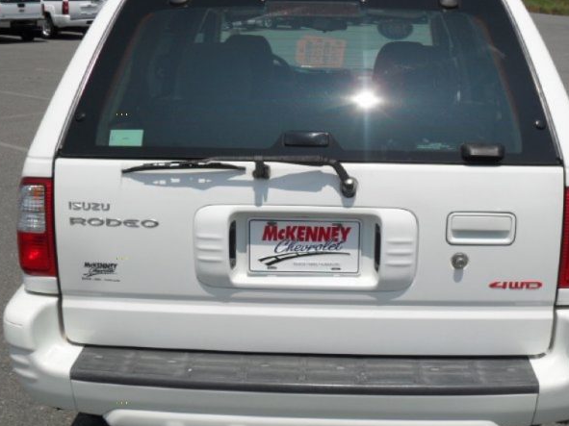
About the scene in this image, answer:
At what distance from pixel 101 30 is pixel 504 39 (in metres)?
1.46

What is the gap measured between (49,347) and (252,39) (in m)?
1.40

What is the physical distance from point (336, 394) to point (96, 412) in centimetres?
80

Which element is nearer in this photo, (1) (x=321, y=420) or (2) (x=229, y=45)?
(1) (x=321, y=420)

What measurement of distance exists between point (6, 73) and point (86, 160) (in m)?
16.8

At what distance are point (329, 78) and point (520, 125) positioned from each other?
2.32 ft

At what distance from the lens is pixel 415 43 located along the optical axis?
11.2ft

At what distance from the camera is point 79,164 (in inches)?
112

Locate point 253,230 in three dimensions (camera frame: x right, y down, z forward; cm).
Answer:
(-10, 6, 286)

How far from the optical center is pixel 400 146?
285 cm

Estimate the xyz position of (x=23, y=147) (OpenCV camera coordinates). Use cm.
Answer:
(-303, -76, 1011)

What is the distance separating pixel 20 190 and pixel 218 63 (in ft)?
2.84

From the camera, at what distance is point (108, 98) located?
9.87 feet

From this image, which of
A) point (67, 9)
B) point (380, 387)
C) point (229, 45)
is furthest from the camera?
point (67, 9)

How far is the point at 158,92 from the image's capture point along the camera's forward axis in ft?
11.0

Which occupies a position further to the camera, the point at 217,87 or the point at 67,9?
the point at 67,9

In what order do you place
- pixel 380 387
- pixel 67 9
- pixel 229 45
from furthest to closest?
1. pixel 67 9
2. pixel 229 45
3. pixel 380 387

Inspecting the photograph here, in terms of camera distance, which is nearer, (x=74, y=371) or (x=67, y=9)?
(x=74, y=371)

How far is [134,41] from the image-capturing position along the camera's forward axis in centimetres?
317

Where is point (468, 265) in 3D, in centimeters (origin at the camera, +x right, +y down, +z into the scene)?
(60, 17, 281)

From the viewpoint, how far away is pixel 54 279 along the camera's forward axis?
2.95m

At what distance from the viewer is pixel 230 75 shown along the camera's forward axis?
3.23 m

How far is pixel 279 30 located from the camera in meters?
3.62
